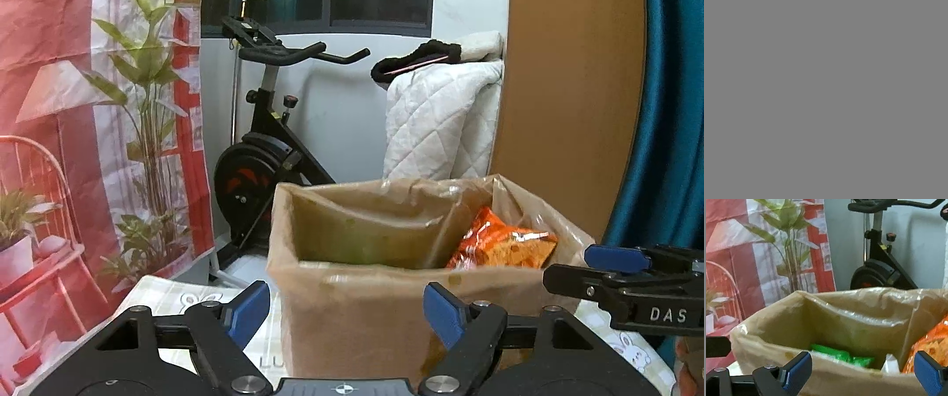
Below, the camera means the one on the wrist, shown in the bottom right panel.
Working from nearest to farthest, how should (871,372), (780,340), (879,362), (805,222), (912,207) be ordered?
(871,372) < (780,340) < (879,362) < (805,222) < (912,207)

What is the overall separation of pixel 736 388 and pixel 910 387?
0.14m

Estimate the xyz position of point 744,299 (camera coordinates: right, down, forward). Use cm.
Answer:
(-38.5, 0.7, 103.6)

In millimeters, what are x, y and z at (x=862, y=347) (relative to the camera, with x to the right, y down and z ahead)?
(66, 94, 423)

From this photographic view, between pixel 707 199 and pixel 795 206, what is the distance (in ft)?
1.39

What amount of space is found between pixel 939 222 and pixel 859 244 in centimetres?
66.5

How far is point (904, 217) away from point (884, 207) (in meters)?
0.57

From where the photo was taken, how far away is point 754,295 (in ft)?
3.47

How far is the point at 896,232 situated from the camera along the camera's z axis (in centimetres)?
147.5

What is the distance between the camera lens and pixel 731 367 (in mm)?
629

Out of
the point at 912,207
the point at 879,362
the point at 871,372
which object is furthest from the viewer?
the point at 912,207

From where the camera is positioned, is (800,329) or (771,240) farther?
(771,240)

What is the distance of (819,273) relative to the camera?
1.20m

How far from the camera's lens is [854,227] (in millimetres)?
1651

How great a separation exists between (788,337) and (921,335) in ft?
0.75

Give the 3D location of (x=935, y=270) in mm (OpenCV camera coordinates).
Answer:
(648, -170, 1275)

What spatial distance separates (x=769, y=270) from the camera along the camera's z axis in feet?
3.50

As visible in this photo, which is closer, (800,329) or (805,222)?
(800,329)

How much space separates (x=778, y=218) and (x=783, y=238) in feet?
0.33

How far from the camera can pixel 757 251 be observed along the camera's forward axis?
1020 mm

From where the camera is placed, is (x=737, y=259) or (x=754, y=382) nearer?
(x=754, y=382)

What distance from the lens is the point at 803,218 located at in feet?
3.58

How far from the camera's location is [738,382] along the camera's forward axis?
8.7cm
